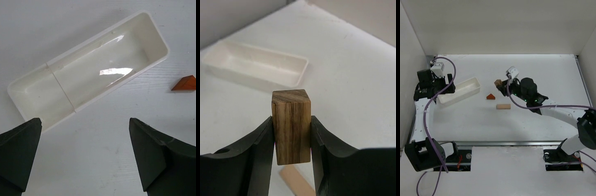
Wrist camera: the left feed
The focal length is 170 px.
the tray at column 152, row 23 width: 9.6 cm
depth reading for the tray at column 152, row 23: 28.9 cm
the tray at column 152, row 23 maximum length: 27.7 cm
